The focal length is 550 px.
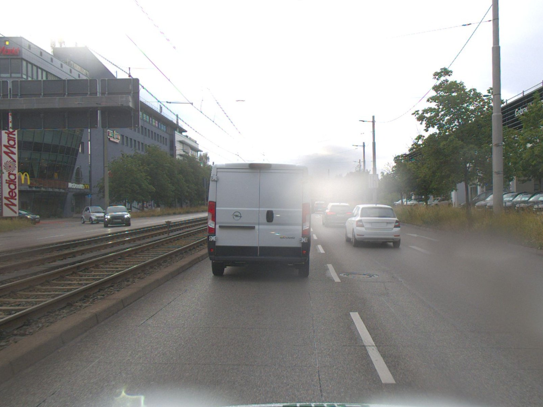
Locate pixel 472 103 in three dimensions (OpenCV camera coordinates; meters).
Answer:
(10.71, -5.09, 28.75)

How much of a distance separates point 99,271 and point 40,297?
11.3ft

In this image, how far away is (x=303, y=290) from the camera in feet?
31.9

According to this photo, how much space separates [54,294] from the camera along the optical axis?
31.6 feet

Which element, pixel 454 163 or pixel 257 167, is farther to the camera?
pixel 454 163

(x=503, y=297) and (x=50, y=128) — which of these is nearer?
(x=503, y=297)

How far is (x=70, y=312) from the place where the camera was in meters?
7.65

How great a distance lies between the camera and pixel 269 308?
8.06 meters

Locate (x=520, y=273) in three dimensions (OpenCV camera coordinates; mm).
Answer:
(5639, 1505, 12150)

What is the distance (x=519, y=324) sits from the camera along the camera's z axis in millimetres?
6970

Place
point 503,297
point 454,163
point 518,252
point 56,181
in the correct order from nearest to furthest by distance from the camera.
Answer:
1. point 503,297
2. point 518,252
3. point 454,163
4. point 56,181

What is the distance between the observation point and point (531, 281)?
10.8 m

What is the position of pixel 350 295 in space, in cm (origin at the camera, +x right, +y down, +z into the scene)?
(133, 148, 916)

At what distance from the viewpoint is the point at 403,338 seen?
6.35 metres

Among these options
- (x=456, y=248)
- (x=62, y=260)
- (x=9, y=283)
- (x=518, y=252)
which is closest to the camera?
(x=9, y=283)

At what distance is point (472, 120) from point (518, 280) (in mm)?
20249

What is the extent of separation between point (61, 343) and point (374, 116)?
6362 cm

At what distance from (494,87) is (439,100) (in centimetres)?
351

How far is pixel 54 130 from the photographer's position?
32494 millimetres

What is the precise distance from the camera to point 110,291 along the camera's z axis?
9443mm

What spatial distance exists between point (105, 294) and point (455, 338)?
563cm

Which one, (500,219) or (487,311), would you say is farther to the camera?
(500,219)

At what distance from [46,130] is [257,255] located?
2654cm
